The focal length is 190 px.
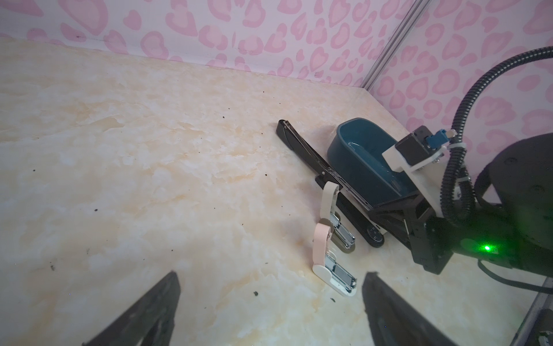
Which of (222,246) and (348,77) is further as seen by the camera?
(348,77)

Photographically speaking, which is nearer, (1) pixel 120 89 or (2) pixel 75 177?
(2) pixel 75 177

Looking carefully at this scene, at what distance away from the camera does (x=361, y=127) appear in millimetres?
466

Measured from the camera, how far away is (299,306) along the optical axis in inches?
9.21

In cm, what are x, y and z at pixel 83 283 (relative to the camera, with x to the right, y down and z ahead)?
(-17.9, 10.0, 18.6)

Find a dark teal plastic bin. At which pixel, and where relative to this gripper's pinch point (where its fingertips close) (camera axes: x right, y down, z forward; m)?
[353,164], offset (0.159, -0.064, 0.269)

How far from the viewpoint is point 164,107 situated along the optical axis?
0.365 m

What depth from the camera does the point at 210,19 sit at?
0.472 m

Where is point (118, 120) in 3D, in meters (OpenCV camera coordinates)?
(-0.245, -0.079, 0.315)

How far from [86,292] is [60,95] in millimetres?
300

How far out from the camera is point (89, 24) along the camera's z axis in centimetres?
39.9

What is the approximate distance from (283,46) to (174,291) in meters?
0.653

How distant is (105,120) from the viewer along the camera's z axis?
0.307 metres

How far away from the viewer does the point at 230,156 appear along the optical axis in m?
0.344

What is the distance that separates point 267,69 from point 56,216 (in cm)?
59.0

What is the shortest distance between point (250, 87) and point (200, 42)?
164mm

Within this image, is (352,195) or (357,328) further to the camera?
(352,195)

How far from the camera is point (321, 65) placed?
0.693 metres
